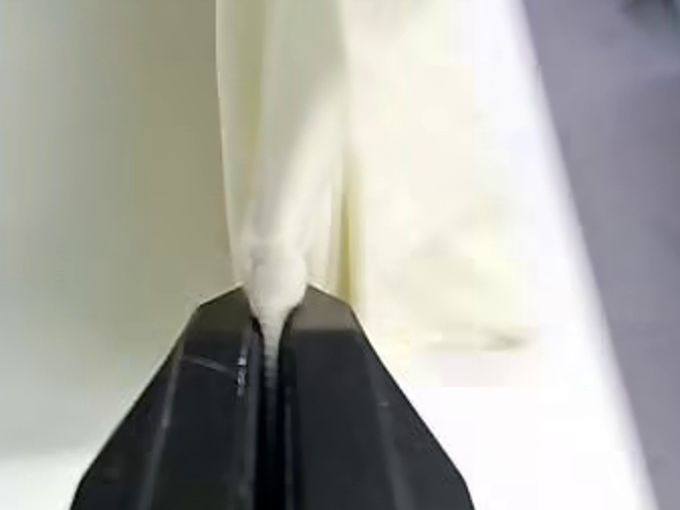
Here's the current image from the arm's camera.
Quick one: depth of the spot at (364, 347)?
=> Roughly 7.2 centimeters.
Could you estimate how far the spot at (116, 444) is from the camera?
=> The depth is 6.1 centimeters.
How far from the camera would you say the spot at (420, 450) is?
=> Roughly 6.5 centimeters.
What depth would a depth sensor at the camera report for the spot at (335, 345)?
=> It's about 7.1 centimeters away.
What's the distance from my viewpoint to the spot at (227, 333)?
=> Estimated at 7.1 centimeters.
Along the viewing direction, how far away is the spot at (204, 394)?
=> Its depth is about 6.4 centimeters.
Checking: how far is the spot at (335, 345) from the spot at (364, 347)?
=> That's roughly 0.3 centimeters.
